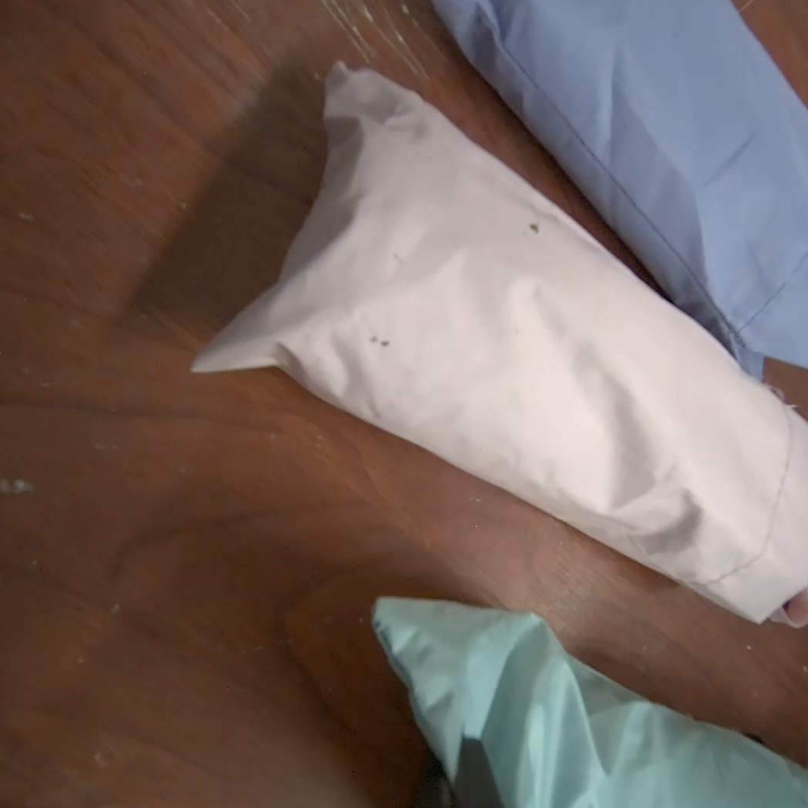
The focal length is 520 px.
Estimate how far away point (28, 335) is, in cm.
11.6
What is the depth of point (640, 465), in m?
0.14
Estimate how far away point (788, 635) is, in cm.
21.2
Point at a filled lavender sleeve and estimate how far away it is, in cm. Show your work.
Pixel: (691, 142)
Edge pixels: (615, 232), (789, 84)
Size in the image = sqrt((789 - 615)^2 + (232 - 84)^2) = 228 px
Actual size ≈ 7.2 cm
Depth = focal length * actual size / size in the image = 520 * 7.2 / 228 = 16.4 cm
